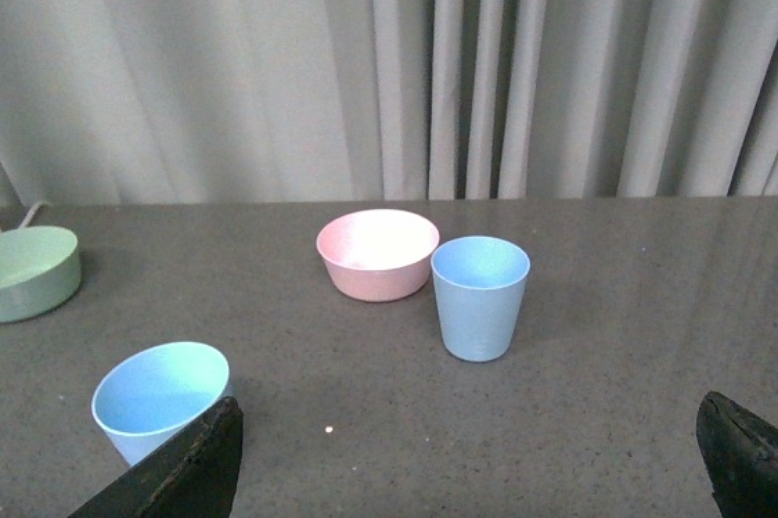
<question>Left or right: which way must the jaws travel to line up with the blue cup at [479, 272]?</question>
<answer>right</answer>
<question>Compute the distance along the gripper's forward axis from the finger tips to the blue cup at [479, 272].</question>
<answer>0.339 m</answer>
